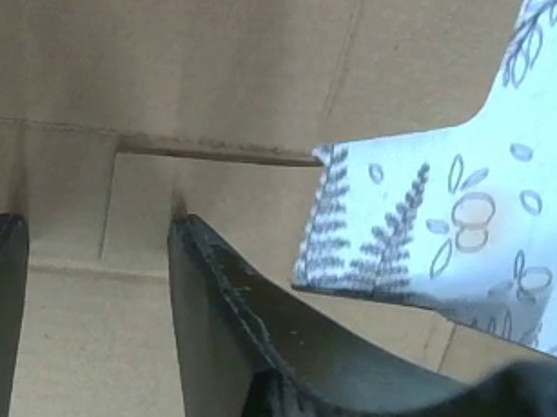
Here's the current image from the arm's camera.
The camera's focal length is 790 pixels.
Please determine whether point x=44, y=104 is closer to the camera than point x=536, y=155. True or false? true
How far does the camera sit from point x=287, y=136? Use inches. 6.0 inches
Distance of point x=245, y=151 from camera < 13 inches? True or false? true
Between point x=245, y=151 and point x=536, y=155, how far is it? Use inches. 2.3 inches
